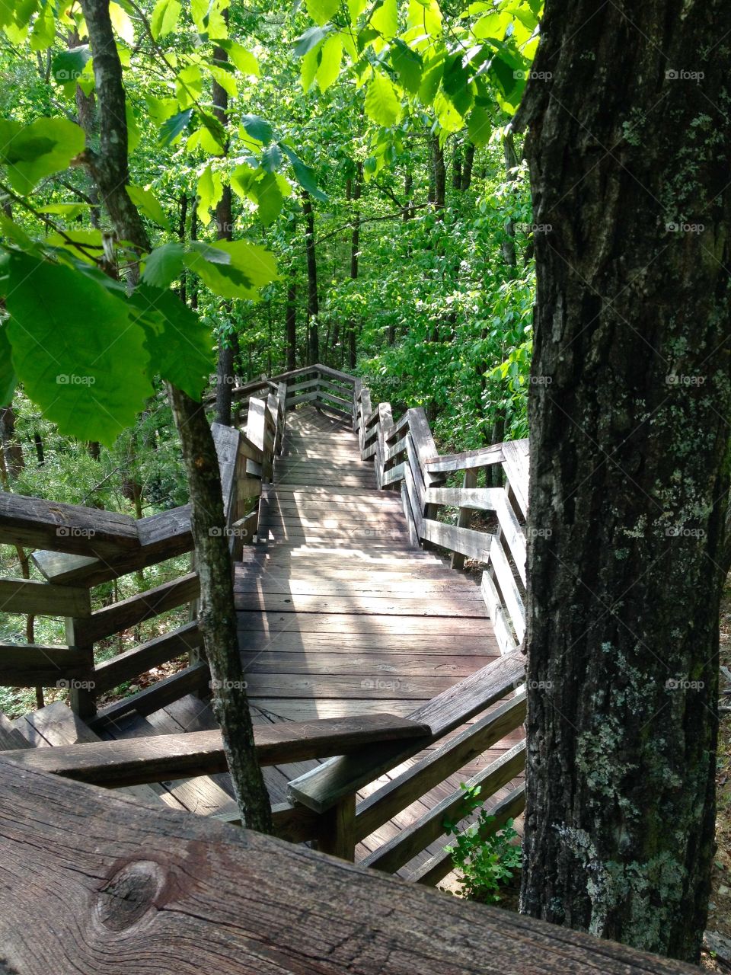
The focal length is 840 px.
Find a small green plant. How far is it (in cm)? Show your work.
Position in the image: (483, 852)
Opposite edges: (473, 786), (490, 903)
Size in pixels = sqrt((490 - 473)**2 + (903 - 786)**2) = 118 px
Real size ~ 63.4 cm
Distance = focal length * real size / size in pixels = 840 * 63.4 / 118 = 451.3 cm
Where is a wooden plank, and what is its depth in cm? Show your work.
Position in the image: (394, 755)
Opposite edges: (300, 801), (522, 663)
Size in pixels = sqrt((522 - 300)**2 + (801 - 663)**2) = 261 px
Real size ~ 122.3 cm
Distance = focal length * real size / size in pixels = 840 * 122.3 / 261 = 393.6 cm
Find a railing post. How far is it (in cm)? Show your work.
Position in the image: (339, 829)
Opposite edges: (335, 855), (345, 796)
Size in pixels = sqrt((345 - 335)**2 + (855 - 796)**2) = 60 px
Real size ~ 26.6 cm
Distance = focal length * real size / size in pixels = 840 * 26.6 / 60 = 372.4 cm
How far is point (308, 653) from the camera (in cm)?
661.5
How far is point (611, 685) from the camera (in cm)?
280.1
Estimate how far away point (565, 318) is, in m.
2.695
